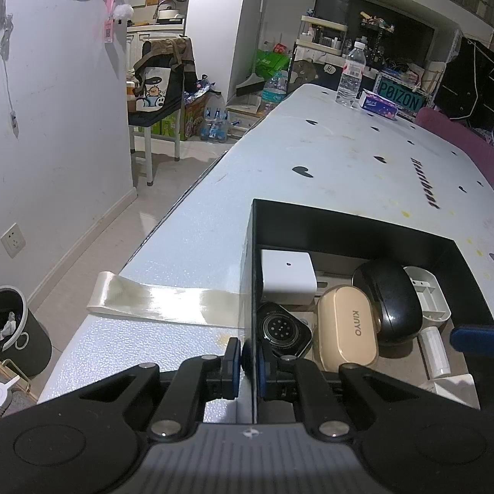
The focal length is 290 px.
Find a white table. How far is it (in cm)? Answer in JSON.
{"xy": [326, 152], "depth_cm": 44.7}
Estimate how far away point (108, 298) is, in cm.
19.4
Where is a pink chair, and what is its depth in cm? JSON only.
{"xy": [461, 141], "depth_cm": 128.0}
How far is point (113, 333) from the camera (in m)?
0.188
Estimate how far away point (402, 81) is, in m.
1.382
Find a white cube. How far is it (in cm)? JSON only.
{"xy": [287, 274], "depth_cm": 21.2}
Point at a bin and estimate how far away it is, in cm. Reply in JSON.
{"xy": [10, 331], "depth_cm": 66.3}
